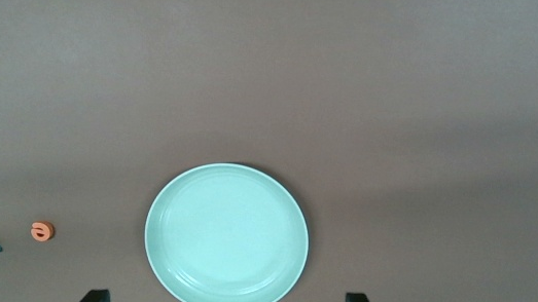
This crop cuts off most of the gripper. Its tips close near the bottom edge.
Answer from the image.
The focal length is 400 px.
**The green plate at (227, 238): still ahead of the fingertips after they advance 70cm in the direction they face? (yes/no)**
No

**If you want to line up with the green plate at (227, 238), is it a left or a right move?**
left

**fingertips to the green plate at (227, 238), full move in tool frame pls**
2.4cm to the left, then 8.2cm down, then 33.0cm forward

